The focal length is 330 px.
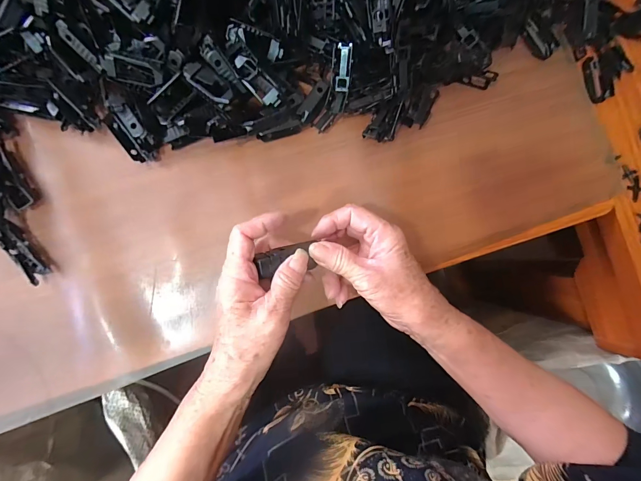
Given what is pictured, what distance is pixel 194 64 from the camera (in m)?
0.29

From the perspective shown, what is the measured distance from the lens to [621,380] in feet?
1.78

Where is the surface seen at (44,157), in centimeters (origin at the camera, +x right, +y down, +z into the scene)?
(-27.3, -8.2, 32.5)

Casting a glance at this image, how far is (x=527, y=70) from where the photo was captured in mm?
355

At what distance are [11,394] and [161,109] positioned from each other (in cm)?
30.3

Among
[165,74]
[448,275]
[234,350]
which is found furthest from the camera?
[448,275]

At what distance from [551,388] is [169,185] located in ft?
1.27

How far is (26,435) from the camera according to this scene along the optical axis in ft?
1.67

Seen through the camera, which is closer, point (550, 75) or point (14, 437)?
point (550, 75)

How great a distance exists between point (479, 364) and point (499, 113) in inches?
10.44

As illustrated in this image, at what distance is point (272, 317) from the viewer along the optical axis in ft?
0.78

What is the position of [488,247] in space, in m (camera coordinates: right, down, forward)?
(0.179, 0.007, 0.350)

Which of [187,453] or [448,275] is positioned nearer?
[187,453]

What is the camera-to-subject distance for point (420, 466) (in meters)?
0.27

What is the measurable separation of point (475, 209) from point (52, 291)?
43.3cm

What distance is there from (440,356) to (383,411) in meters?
0.13

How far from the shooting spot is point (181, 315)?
12.72 inches

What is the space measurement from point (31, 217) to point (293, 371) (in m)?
0.38

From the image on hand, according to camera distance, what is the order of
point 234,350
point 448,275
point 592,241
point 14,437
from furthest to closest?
point 448,275 > point 14,437 > point 592,241 > point 234,350

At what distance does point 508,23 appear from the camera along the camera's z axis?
34.1 cm

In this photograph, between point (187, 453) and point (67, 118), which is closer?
point (187, 453)

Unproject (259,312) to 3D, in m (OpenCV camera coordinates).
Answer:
(-0.045, 0.053, 0.241)

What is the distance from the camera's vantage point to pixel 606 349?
456mm
